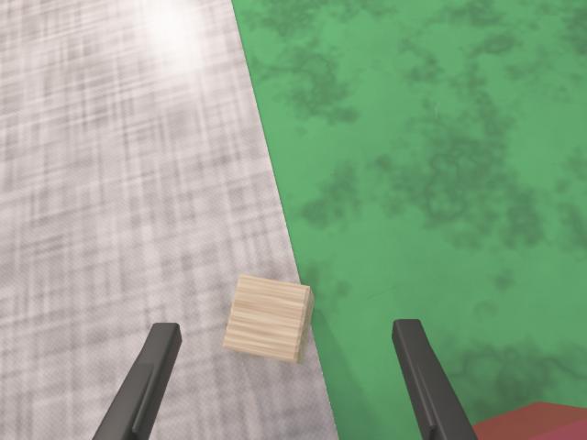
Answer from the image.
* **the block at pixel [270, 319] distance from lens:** 16.4 centimeters
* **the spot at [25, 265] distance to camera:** 21.9 centimeters
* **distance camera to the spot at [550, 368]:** 17.5 centimeters
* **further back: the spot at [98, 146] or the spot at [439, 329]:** the spot at [98, 146]
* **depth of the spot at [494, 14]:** 24.5 centimeters
